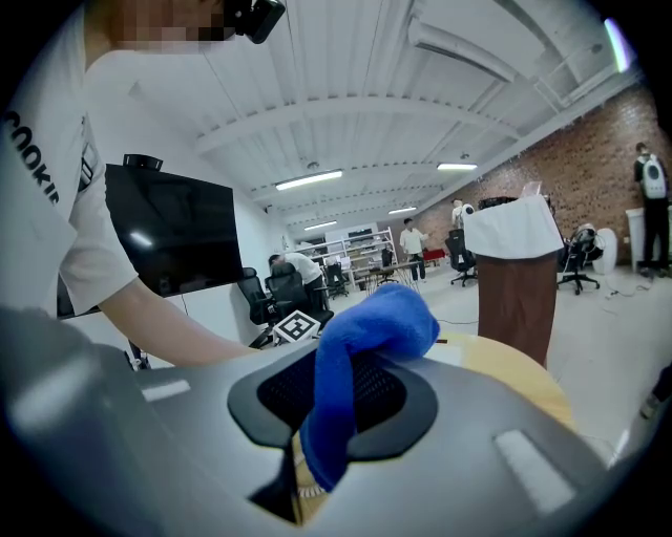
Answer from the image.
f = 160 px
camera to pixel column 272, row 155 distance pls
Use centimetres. 221.7 cm
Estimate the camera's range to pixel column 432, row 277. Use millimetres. 3885 mm
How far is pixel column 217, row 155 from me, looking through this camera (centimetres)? 176.4 cm
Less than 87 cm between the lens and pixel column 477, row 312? No
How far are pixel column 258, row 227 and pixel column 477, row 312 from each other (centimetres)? 419.3 cm
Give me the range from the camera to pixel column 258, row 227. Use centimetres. 324.5 cm
